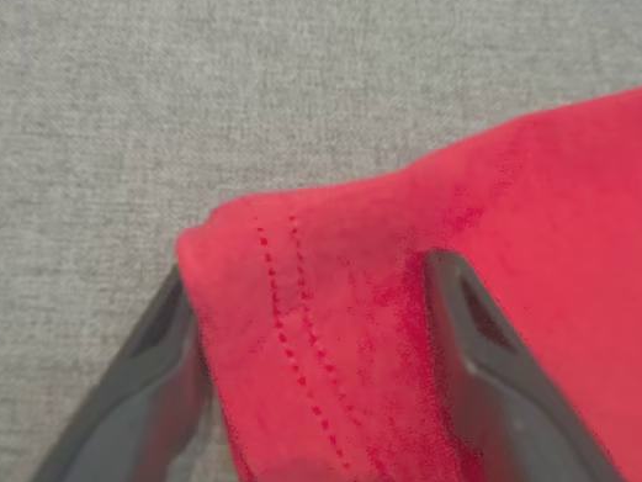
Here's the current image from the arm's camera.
Which is the more faraway one, the spot at pixel 159,83 or the spot at pixel 525,413? spot at pixel 159,83
Distance of the spot at pixel 530,112 from camera < 20 centimetres? Write 1 for yes and 0 for no. 1
Quick one: depth of the spot at pixel 90,31 in centimeters? 12.6
what is distance of the spot at pixel 402,15 to the camera
Give it in centimeters. 13.4
